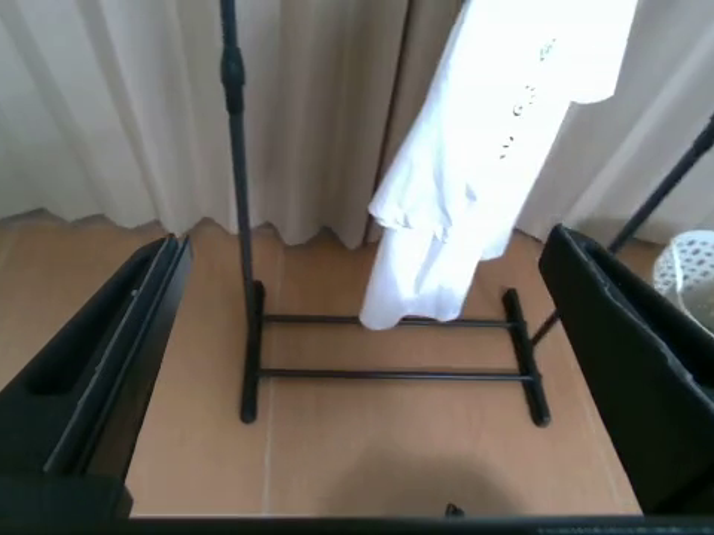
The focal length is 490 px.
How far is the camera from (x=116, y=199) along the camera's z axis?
139.6cm

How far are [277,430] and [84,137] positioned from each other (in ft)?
2.97

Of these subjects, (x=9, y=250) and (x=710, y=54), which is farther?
(x=9, y=250)

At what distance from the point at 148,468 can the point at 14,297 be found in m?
0.67

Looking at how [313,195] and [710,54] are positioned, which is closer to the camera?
[710,54]

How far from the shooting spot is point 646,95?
1.15m

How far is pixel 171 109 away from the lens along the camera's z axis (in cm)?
114.7

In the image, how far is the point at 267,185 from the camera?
136.0 centimetres

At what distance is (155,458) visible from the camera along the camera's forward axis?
3.630 ft

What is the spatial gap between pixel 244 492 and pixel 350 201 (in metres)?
0.80

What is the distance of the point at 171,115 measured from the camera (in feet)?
3.80

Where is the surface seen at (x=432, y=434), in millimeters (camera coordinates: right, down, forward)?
(186, 422, 1226)

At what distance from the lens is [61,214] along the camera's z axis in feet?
4.85

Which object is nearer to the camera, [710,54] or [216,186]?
[710,54]

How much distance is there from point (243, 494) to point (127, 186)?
91.2 centimetres

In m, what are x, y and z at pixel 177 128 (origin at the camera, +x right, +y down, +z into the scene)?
(-0.458, -0.355, 1.200)

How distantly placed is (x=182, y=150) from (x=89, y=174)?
0.31m

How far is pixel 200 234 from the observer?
1525 millimetres

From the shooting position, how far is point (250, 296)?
1.08 meters

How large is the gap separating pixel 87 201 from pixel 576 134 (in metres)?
1.44

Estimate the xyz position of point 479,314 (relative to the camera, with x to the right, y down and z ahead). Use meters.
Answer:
(0.359, 0.138, 1.452)
